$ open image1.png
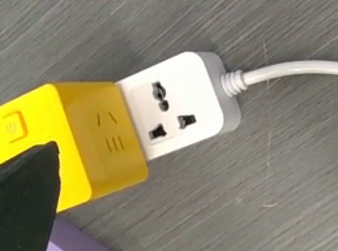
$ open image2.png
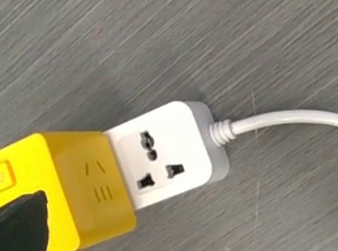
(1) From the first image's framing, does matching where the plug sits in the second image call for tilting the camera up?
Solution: Yes.
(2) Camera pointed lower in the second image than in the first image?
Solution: No.
